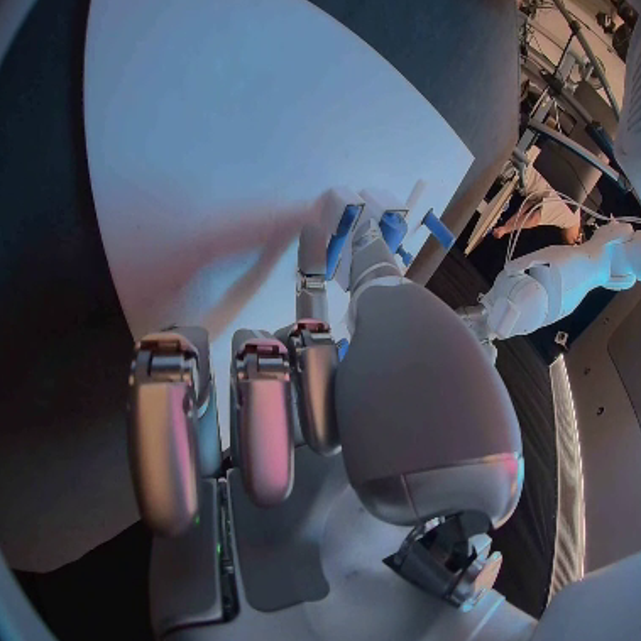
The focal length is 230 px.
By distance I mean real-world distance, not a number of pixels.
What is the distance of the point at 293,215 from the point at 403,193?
0.390ft

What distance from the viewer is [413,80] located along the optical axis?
0.330 feet

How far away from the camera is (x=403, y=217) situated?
16.4 cm

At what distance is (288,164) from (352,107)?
0.041m

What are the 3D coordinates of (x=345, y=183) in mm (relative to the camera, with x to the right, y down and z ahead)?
(15, -67, 128)

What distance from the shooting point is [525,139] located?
2.404 ft

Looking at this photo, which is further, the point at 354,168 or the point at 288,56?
the point at 354,168

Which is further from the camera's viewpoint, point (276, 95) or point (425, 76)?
point (425, 76)

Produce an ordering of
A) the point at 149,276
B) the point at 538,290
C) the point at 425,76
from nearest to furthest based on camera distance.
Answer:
the point at 149,276
the point at 425,76
the point at 538,290

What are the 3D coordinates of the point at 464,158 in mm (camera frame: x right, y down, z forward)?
(185, -170, 229)

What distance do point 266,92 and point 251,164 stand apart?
0.97 inches

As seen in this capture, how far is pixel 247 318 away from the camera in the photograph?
0.500 feet

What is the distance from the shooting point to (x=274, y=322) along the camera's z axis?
0.180 metres

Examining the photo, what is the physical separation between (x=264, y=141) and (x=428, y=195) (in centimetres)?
20.8

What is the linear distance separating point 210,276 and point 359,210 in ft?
0.298

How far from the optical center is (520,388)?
1453mm

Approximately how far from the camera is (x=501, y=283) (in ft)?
1.088

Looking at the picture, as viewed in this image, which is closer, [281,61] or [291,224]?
[281,61]

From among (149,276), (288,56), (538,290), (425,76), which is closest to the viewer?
(288,56)

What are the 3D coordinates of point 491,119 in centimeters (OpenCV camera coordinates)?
(23.5, -22.6, 21.0)

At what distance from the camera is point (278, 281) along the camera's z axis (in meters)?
0.150

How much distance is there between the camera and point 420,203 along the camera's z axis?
0.214 meters

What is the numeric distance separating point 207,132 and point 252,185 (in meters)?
0.029
